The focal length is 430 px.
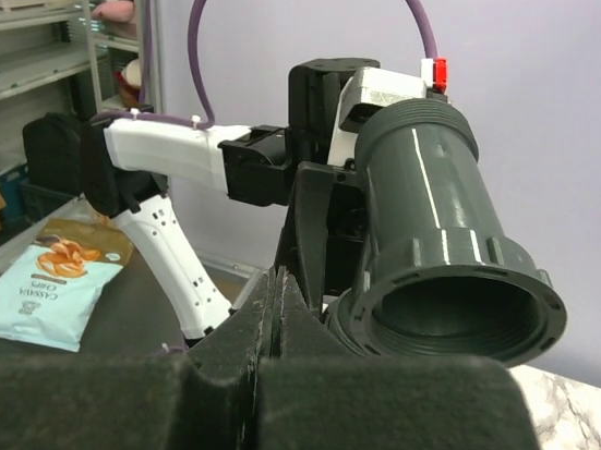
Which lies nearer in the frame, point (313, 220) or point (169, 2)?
point (313, 220)

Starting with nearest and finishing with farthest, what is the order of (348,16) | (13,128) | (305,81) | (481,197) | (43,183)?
(481,197), (305,81), (348,16), (43,183), (13,128)

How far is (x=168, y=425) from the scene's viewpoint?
3.4cm

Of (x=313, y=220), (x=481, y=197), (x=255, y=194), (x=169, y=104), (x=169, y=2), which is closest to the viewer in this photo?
(x=481, y=197)

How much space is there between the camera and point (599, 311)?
0.73 metres

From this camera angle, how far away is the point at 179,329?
2.470 feet

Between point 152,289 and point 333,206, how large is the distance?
2.079 ft

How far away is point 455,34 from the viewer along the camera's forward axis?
0.58 meters

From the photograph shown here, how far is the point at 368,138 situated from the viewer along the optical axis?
0.19 meters

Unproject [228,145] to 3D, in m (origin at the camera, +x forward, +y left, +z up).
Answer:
(0.393, 0.066, 0.073)

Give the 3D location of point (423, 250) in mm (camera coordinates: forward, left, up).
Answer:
(130, -37, -8)

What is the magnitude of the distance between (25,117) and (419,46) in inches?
98.76

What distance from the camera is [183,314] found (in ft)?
1.92

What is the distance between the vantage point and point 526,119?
2.000 ft

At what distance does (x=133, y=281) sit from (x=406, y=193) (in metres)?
0.78

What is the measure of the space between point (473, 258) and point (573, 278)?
2.361 feet

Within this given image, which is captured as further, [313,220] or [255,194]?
[255,194]

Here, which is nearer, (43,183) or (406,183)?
(406,183)

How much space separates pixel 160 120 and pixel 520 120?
1.614 ft

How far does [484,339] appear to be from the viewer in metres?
0.16

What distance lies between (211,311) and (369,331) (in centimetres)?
46.8

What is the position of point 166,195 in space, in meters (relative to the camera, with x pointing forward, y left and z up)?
(0.570, 0.179, 0.039)

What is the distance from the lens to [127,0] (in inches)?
83.05
